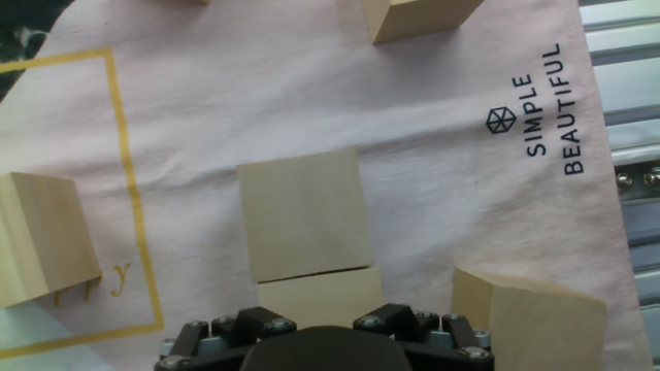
narrower than 39 millimeters, the cube at column 301, row 191?

No

How long would a straight line from the block at column 48, row 262 to the cube at column 301, row 191 be, in millimetres?

About 128 millimeters

At what distance from the camera does the block at column 48, row 262 appear, in millimetres?

About 228 millimeters

